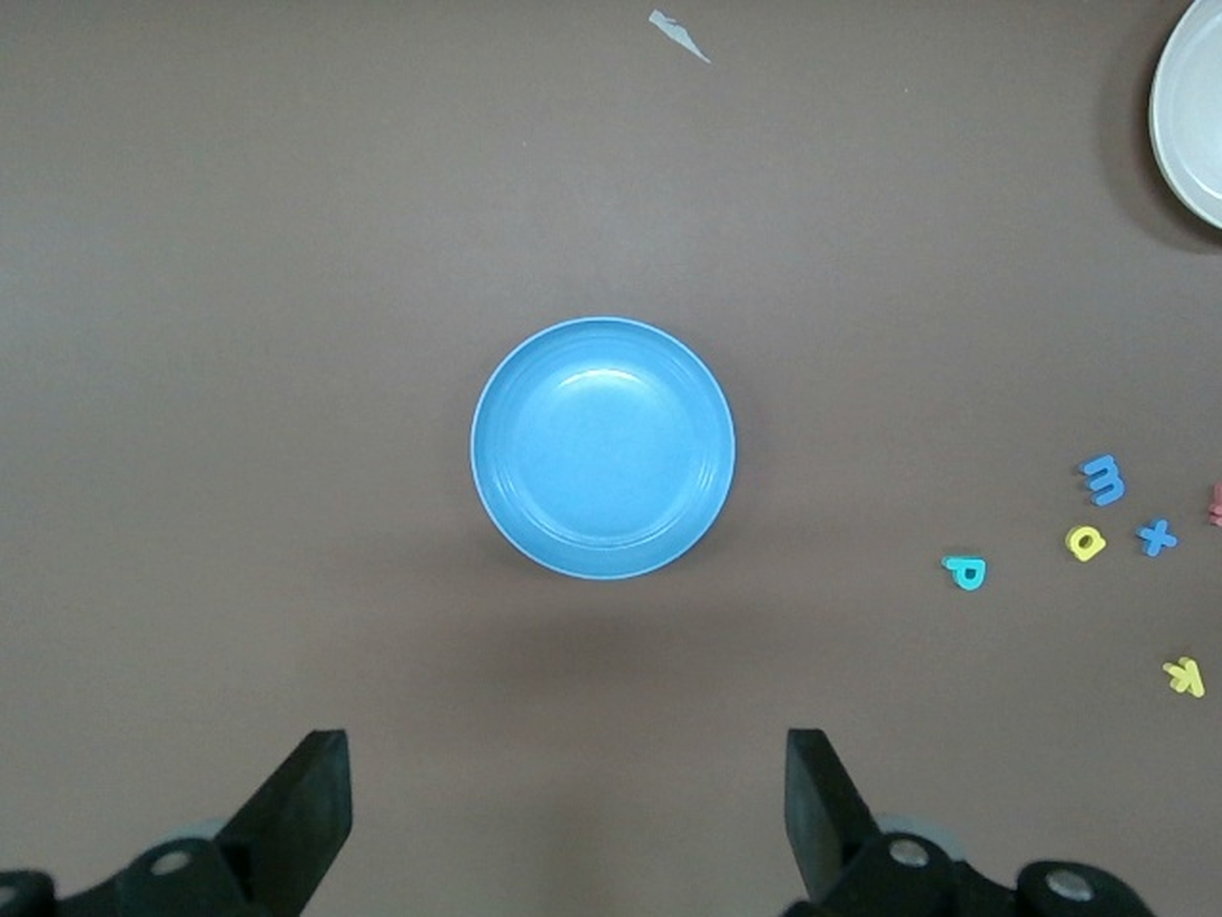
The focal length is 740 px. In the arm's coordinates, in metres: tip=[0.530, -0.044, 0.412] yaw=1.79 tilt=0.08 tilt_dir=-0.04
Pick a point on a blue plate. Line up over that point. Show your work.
Blue plate: at (604, 428)
Spot straight below the gripper: (615, 459)
Error right in the image ≈ -0.007 m
Error up in the image ≈ 0.023 m
Image right, in the arm's axes = (cos(yaw), sin(yaw)) = (cos(1.79), sin(1.79)) = (-0.217, 0.976)
Image up, in the arm's axes = (-sin(yaw), cos(yaw)) = (-0.976, -0.217)
Move = error right × image right + error up × image up = -0.007 × (-0.217, 0.976) + 0.023 × (-0.976, -0.217) = (-0.021, -0.012) m
New position = tip + move = (0.530, -0.044) + (-0.021, -0.012) = (0.509, -0.056) m
Distance to move = √((-0.021)² + (-0.012)²) = 0.024 m
Lined up before moving (within 0.02 m)? 0.024 ≥ 0.02, so no
